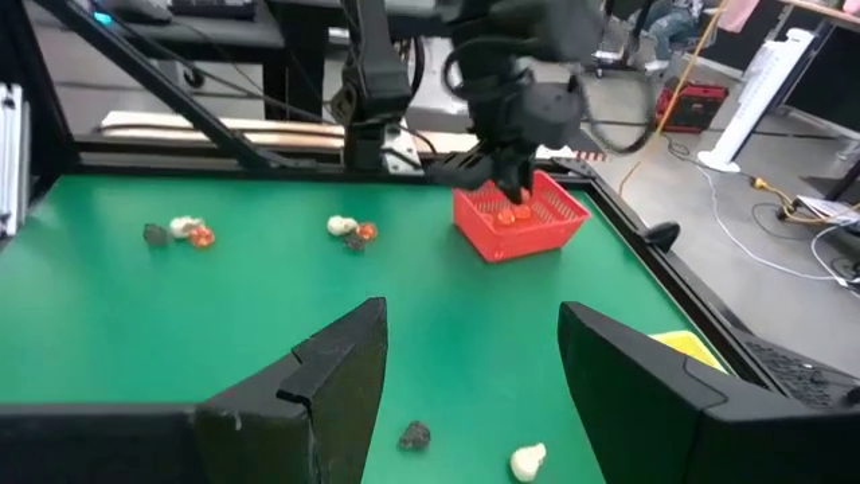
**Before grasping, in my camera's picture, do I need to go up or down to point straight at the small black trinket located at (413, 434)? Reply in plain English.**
To point right at the small black trinket located at (413, 434), the image-frame shift for the gripper is down.

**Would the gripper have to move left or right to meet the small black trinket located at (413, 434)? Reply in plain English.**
The small black trinket located at (413, 434) lies to the gripper's left.

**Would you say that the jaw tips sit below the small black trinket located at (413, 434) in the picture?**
No.

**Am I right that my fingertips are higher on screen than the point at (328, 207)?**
No.

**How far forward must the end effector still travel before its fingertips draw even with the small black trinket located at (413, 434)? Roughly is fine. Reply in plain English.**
Along the tool axis, the small black trinket located at (413, 434) sits beyond the tool tip by 171 mm.

